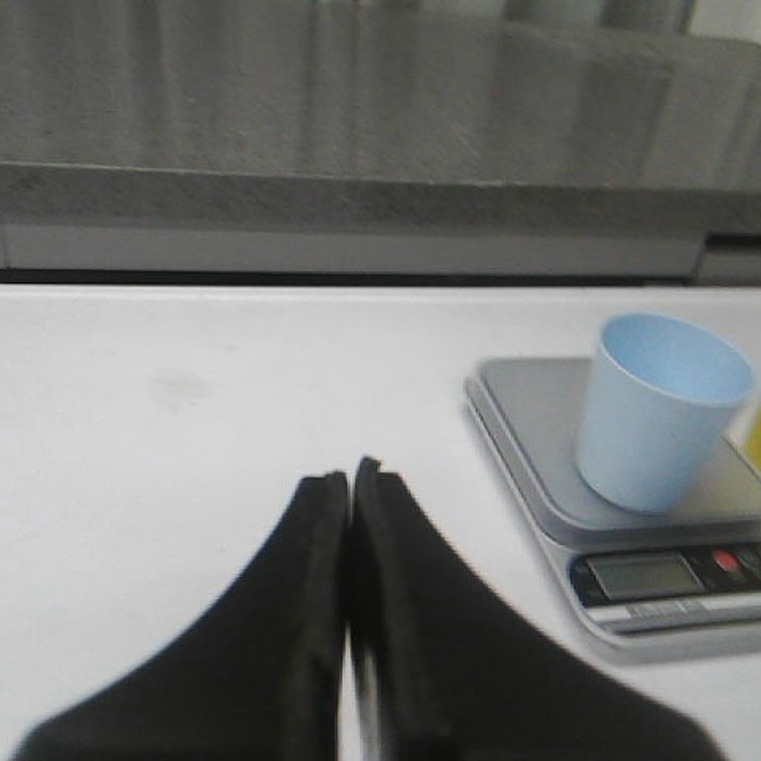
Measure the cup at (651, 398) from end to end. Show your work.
True size: about 10.3 cm
Opposite edges: (594, 489), (698, 326)
Size in the image = sqrt((698 - 594)^2 + (489 - 326)^2) = 193 px
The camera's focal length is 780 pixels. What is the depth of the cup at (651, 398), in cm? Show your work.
Distance from the camera = focal length * true size / size in the image = 780 * 10.3 / 193 = 41.6 cm
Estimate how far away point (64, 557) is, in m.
0.392
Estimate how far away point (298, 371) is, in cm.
54.7
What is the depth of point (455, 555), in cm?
9.4
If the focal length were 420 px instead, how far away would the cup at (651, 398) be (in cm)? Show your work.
Distance from the camera = focal length * true size / size in the image = 420 * 10.3 / 193 = 22.4 cm
